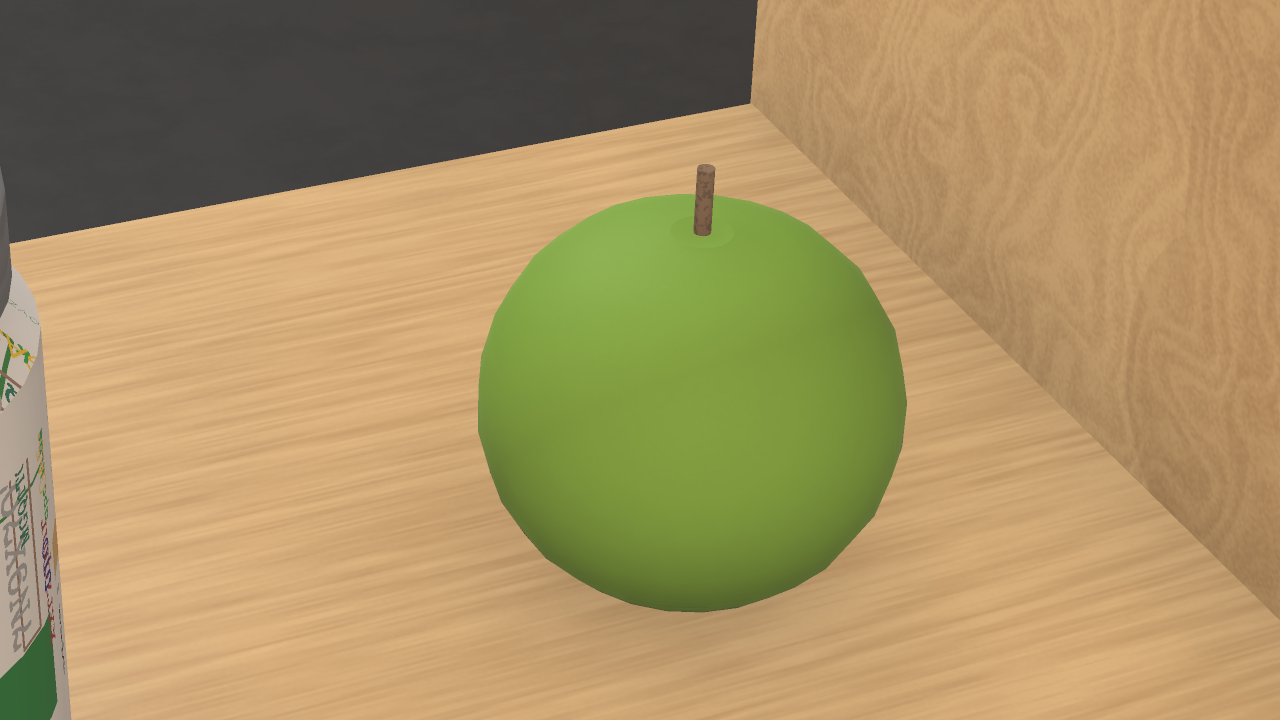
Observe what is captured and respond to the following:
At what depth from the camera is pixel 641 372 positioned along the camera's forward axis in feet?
1.33

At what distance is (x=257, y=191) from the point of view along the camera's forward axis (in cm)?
110.2

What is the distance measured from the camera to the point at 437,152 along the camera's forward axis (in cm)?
113.2

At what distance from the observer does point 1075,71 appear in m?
0.47

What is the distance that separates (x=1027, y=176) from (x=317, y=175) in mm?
656

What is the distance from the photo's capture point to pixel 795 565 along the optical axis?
16.51 inches

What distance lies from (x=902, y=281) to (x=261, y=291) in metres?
0.11

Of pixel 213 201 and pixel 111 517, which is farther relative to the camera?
pixel 213 201

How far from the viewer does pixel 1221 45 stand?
1.404 feet

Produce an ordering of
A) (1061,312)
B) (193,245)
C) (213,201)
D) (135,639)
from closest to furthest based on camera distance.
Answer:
1. (135,639)
2. (1061,312)
3. (193,245)
4. (213,201)

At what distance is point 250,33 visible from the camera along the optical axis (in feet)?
3.96

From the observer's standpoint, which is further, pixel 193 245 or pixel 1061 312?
pixel 193 245

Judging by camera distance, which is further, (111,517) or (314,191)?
(314,191)

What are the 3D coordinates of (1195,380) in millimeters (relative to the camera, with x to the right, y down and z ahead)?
(84, 3, 452)

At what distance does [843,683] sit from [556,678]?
0.134 feet

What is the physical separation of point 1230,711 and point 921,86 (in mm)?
133

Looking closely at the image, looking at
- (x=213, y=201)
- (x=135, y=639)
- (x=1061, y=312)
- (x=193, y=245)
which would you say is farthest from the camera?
(x=213, y=201)

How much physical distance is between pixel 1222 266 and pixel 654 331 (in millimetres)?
90

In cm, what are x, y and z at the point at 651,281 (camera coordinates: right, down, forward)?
(0.2, -1.1, 41.1)

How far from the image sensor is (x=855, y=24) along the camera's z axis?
527 millimetres

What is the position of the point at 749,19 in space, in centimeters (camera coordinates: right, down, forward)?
(4.5, -14.0, 123.7)

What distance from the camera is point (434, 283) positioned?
0.51 m

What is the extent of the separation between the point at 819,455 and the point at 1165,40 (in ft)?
0.28
